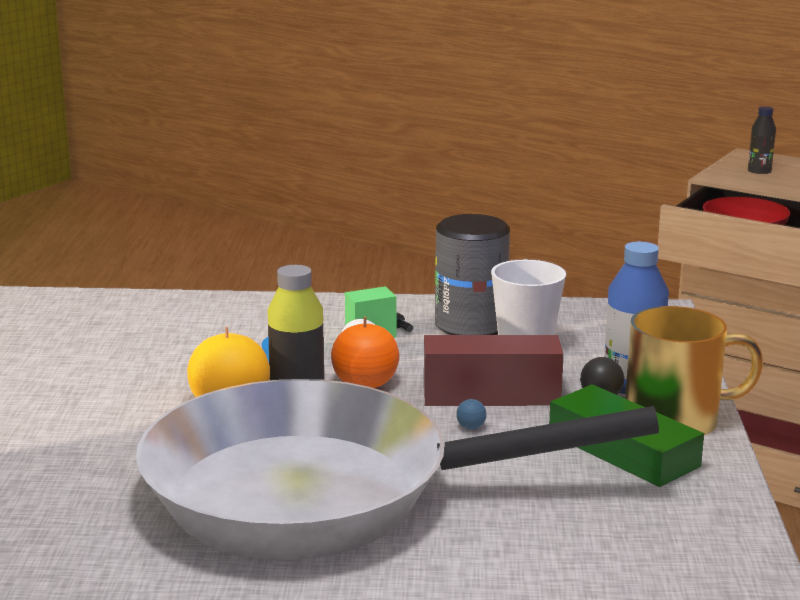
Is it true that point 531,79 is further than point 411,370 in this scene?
Yes

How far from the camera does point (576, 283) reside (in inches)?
155.30

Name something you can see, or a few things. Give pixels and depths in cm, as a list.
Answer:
- ball (603, 374): 123.7 cm

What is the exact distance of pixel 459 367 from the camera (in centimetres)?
123.4

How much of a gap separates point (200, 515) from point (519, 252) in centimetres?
308.0

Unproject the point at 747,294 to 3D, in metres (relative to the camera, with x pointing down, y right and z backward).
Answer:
(-0.011, 0.716, -2.848)

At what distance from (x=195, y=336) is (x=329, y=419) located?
263mm

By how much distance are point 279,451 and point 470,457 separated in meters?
0.175

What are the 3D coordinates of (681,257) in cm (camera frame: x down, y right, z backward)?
(-8.4, 55.6, -272.9)

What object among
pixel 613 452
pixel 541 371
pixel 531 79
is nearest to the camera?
pixel 613 452

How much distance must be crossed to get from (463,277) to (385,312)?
86 millimetres

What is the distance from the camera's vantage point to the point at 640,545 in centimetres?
103.1

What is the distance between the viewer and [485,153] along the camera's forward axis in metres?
3.971

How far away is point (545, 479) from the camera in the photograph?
3.685ft

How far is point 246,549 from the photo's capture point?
1.005 meters

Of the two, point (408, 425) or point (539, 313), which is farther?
point (539, 313)

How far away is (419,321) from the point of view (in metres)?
1.431

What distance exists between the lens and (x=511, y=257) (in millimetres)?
4035
